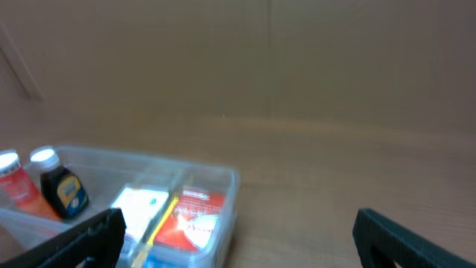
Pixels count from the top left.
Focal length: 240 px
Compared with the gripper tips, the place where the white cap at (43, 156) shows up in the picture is higher.
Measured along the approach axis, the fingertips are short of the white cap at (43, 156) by 22.5 cm.
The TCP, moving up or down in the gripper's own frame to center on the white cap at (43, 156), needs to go 10.3 cm down.
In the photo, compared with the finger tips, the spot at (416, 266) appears lower.
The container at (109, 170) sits 35.8 cm from the gripper's fingertips.
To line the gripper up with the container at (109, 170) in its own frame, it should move 20.6 cm left and 14.4 cm down.
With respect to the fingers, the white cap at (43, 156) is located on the left.
